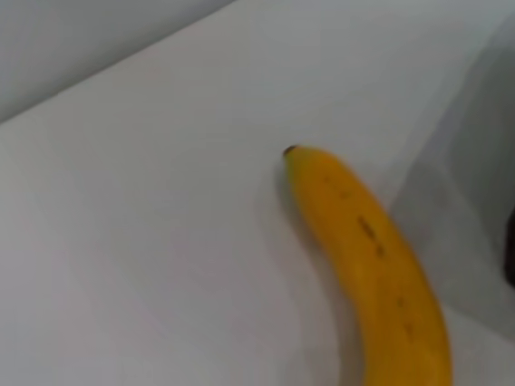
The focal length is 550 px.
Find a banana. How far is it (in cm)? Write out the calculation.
Pixel: (372, 268)
Endpoints: (338, 279), (411, 251)
Size in pixels = sqrt((411 - 338)**2 + (279 - 251)**2) = 78 px
Physical size ~ 3.7 cm
Distance = focal length * physical size / size in pixels = 550 * 3.7 / 78 = 26.1 cm
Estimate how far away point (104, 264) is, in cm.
28.4
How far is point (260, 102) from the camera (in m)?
0.368
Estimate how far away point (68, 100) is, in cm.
35.6
